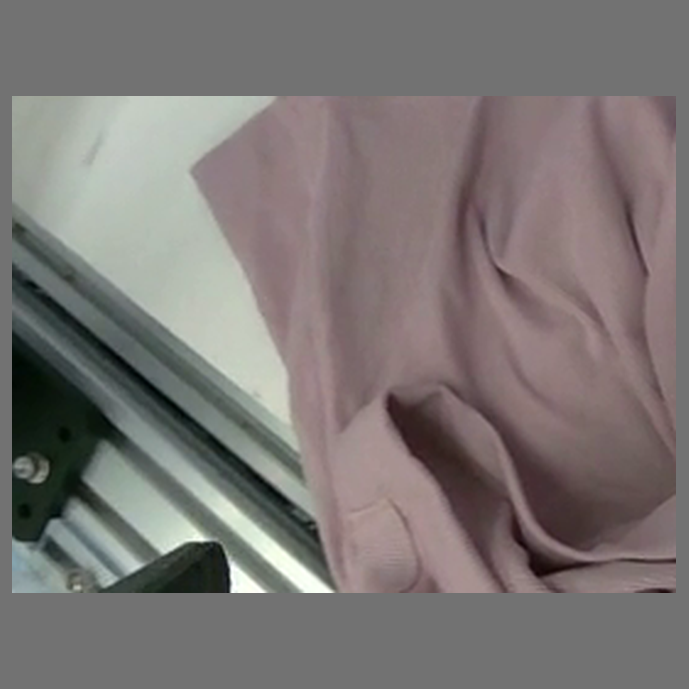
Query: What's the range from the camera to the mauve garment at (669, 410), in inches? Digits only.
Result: 11.5
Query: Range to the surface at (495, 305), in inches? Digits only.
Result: 13.0
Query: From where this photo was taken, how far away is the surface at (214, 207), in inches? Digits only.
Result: 16.3
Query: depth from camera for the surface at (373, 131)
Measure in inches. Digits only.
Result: 14.9
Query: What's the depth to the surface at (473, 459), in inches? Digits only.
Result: 12.4
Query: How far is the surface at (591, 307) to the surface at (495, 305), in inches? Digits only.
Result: 1.3
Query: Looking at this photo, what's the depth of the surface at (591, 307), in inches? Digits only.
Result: 12.4
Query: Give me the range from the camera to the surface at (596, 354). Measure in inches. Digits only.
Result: 12.5
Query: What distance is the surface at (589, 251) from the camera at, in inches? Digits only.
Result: 12.1
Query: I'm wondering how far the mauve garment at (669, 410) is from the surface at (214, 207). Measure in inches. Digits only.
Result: 8.3
